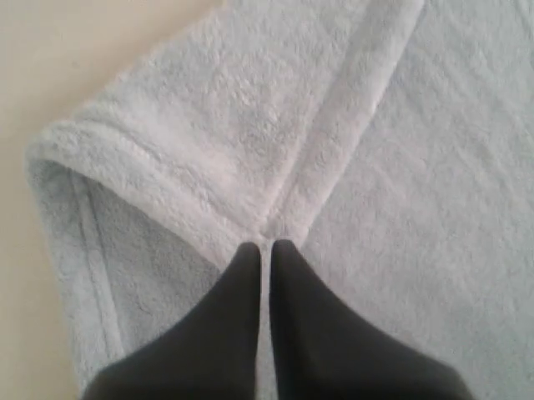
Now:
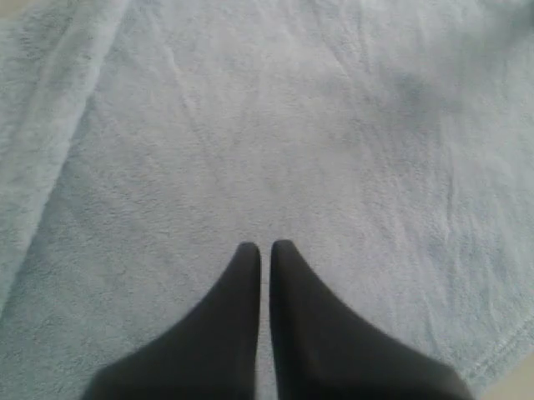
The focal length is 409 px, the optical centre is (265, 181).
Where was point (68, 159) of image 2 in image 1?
[407, 48]
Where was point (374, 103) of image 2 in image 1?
out of view
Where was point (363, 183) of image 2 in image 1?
out of view
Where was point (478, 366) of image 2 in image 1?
out of view
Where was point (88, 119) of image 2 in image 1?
[428, 13]
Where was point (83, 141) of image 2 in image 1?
[421, 33]
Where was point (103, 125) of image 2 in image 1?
[441, 20]
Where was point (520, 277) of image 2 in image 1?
out of view
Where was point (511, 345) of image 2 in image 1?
out of view
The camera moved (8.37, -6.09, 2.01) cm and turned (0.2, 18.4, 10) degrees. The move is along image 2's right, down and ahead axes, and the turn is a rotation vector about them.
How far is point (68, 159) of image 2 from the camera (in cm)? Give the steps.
Same point in image 1: (407, 48)
Lens distortion: small
Corrected for the turn = (407, 48) rotated by (-0.2, -18.4, -10) degrees = (247, 45)
Disparity in x = 247 - 68 = 179 px
Pixels from centre = 247 - 265 = -18 px
Depth = (focal length · move right - pixels from centre · move ahead) / disparity = (409 · 8.37 - (-18) · 2.01) / 179 = (3423.33 - (-36.18)) / 179 = 3459.51 / 179 = 19.3 cm
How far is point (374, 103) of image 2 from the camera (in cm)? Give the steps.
Same point in image 1: out of view, so can't triangulate
Depth by eye ≈ 26.5 cm
